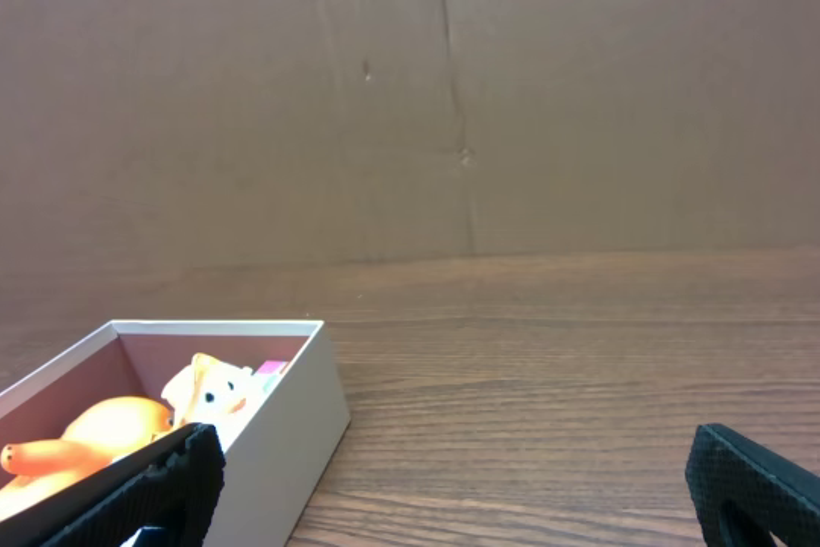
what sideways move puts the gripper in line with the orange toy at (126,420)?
Maybe 21.8 cm left.
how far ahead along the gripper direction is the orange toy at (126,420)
It's 18.4 cm.
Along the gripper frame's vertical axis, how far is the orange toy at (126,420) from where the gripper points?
Shift 15.6 cm down.
